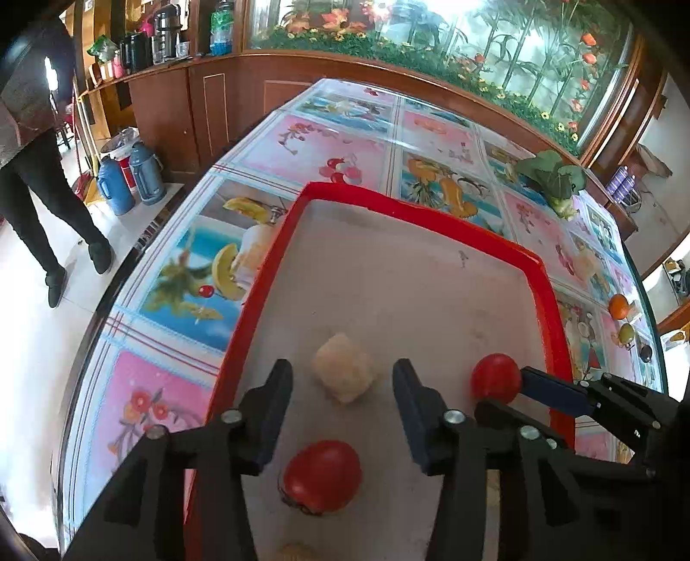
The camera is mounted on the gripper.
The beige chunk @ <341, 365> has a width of 3.0 centimetres.
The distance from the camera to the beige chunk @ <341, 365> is 12.3 centimetres.
